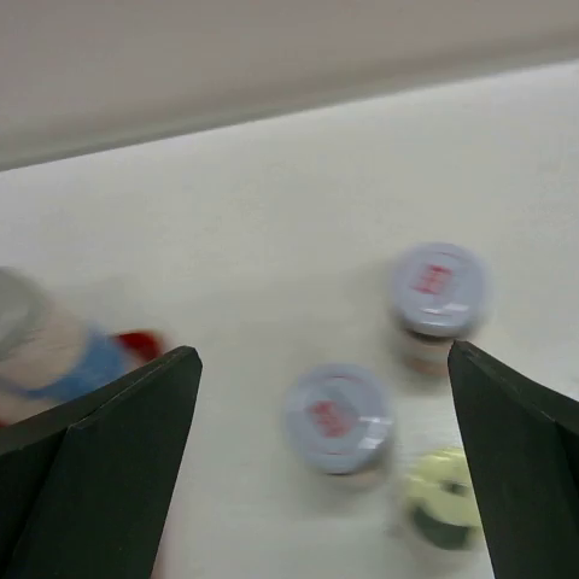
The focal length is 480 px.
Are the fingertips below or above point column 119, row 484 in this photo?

above

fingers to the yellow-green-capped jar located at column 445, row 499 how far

around 122 mm

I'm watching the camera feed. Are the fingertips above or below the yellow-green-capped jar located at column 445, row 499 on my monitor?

above

